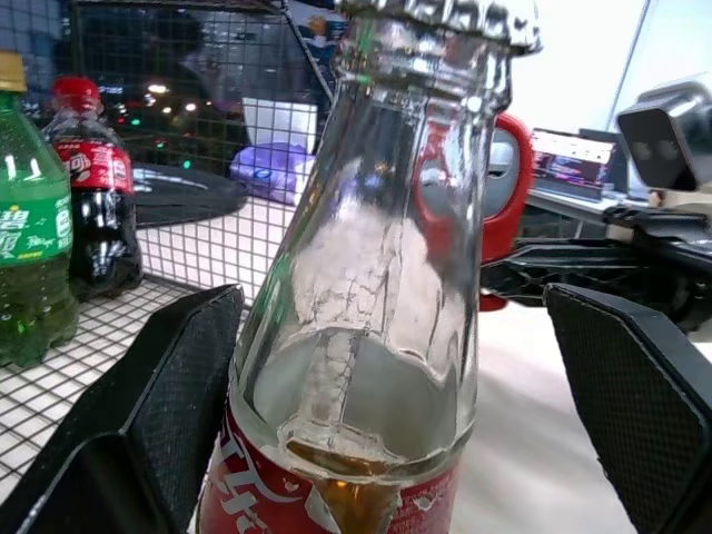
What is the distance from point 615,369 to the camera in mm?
73

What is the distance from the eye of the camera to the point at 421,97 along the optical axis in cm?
7.0

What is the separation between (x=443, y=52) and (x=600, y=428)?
0.069 metres

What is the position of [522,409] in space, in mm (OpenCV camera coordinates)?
(93, 80, 246)

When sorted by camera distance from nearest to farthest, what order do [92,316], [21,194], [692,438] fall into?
[692,438] → [21,194] → [92,316]

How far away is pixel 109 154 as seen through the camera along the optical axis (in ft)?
0.986

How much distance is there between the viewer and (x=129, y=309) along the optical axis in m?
0.313

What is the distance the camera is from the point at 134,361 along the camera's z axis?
0.064 metres

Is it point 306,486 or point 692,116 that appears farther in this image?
point 692,116

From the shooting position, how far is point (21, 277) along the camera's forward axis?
0.219 meters

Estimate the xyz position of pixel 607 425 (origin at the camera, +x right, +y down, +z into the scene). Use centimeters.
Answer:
(4.3, 2.7, 7.5)

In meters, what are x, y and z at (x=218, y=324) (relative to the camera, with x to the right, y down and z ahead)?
(-0.026, 0.011, 0.083)

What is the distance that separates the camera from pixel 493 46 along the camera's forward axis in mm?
68

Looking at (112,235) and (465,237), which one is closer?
(465,237)

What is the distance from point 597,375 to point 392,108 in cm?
5.9

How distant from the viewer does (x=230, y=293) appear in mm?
90

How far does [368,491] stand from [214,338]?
0.125 ft

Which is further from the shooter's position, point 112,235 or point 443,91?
point 112,235

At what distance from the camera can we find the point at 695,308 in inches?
6.09

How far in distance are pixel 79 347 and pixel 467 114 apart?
0.274 metres

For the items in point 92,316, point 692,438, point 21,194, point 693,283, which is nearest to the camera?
point 692,438

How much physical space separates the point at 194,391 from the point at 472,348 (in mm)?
54

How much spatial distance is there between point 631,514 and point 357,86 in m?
0.082
